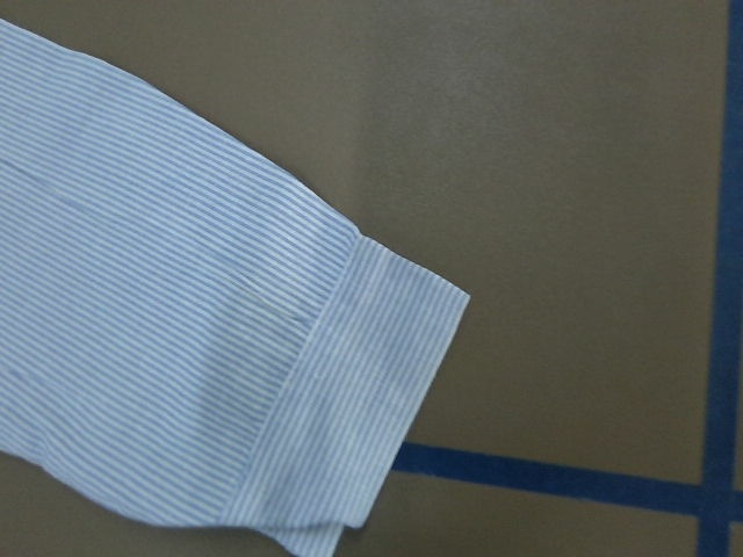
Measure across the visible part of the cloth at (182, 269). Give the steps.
True span ≈ 13.0 cm
Edges: (78, 490), (243, 144)
Span in pixels = sqrt((243 - 78)^2 + (490 - 144)^2) = 383 px
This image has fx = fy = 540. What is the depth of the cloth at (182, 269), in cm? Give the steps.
Distance = focal length * true span / span in pixels = 540 * 13.0 / 383 = 18.3 cm
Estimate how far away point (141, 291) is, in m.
0.19
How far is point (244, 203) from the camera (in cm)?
18.8
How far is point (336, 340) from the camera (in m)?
0.18
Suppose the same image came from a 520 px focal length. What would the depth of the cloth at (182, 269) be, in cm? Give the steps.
Distance = focal length * true span / span in pixels = 520 * 13.0 / 383 = 17.7 cm
